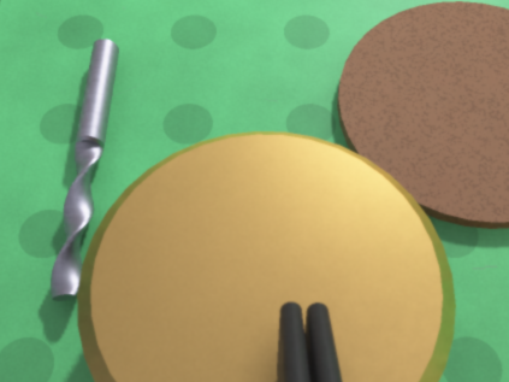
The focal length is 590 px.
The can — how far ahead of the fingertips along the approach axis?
1.7 cm
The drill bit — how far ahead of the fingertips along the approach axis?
7.0 cm
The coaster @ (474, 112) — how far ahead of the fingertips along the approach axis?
9.1 cm
